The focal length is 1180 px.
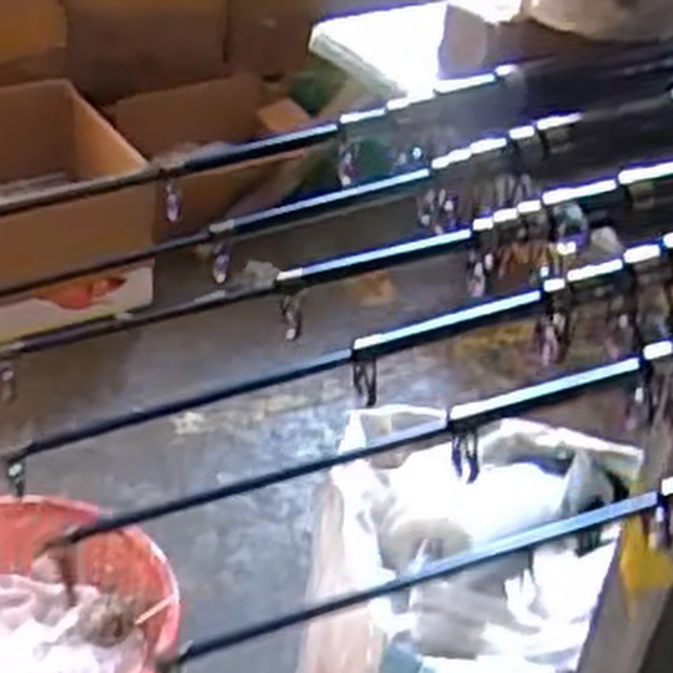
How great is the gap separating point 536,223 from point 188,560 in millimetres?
1049

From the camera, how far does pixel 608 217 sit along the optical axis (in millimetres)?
455

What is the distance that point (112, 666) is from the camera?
103.1cm

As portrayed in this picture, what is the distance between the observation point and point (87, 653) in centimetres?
103.0

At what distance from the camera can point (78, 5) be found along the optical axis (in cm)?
183.0

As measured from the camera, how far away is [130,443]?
1.512m

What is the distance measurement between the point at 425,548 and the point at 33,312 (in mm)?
937

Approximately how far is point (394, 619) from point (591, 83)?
39.7cm

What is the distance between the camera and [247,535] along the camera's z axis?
1.426 meters

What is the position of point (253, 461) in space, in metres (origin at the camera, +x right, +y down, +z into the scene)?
(-0.110, 0.165, 1.549)

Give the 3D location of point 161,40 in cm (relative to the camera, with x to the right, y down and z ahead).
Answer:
(-29.2, -48.9, 199.1)

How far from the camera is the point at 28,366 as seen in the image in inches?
63.87

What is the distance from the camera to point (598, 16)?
56.3 cm

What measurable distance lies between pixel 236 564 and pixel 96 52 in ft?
3.030

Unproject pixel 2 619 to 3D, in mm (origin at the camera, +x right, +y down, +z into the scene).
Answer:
(-316, 268, 1081)

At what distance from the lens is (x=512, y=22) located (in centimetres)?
58.8
